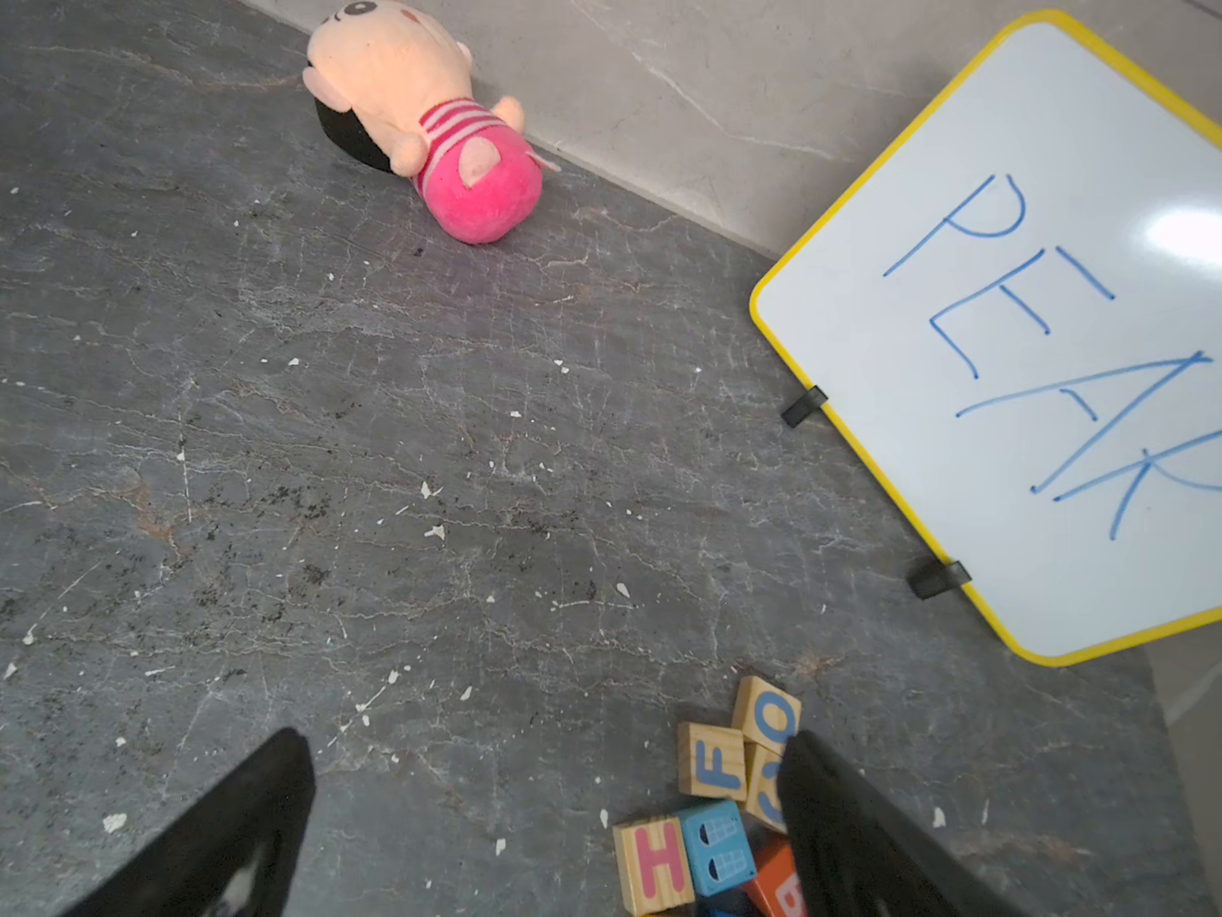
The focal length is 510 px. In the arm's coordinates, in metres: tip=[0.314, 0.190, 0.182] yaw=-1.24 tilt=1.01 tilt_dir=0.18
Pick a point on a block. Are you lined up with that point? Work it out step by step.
Block: at (655, 883)
Going straight down, the gripper lands at: (470, 768)
Gap right in the picture ~ 0.084 m
Gap up in the picture ~ -0.041 m
Picture right, in the arm's axes = (cos(yaw), sin(yaw)) = (cos(-1.24), sin(-1.24)) = (0.325, -0.946)
Picture up, in the arm's axes = (-sin(yaw), cos(yaw)) = (0.946, 0.325)
Move = gap right * picture right + gap up * picture up = 0.084 * (0.325, -0.946) + (-0.041) * (0.946, 0.325) = (-0.011, -0.093) m
New position = tip + move = (0.314, 0.190) + (-0.011, -0.093) = (0.303, 0.097) m
Distance to move = sqrt((-0.011)**2 + (-0.093)**2) = 0.094 m
Lined up (within 0.02 m)? 0.094 >= 0.02, so no
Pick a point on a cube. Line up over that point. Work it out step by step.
Cube: at (716, 845)
Going straight down, the gripper lands at: (470, 768)
Gap right in the picture ~ 0.113 m
Gap up in the picture ~ -0.027 m
Picture right, in the arm's axes = (cos(yaw), sin(yaw)) = (cos(-1.24), sin(-1.24)) = (0.325, -0.946)
Picture up, in the arm's axes = (-sin(yaw), cos(yaw)) = (0.946, 0.325)
Move = gap right * picture right + gap up * picture up = 0.113 * (0.325, -0.946) + (-0.027) * (0.946, 0.325) = (0.011, -0.116) m
New position = tip + move = (0.314, 0.190) + (0.011, -0.116) = (0.325, 0.074) m
Distance to move = sqrt(0.011**2 + (-0.116)**2) = 0.117 m
Lined up to begin with (within 0.02 m)? 0.117 >= 0.02, so no
